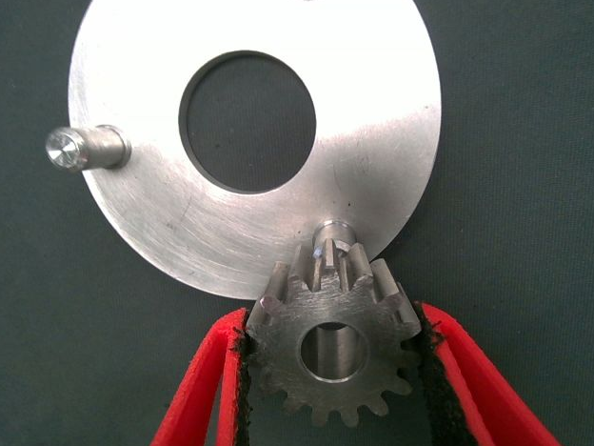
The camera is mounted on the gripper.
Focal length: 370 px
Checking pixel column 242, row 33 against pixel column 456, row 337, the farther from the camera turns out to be pixel column 242, row 33.
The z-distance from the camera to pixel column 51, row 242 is 16 cm.
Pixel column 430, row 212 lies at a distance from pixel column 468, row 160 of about 2 cm.
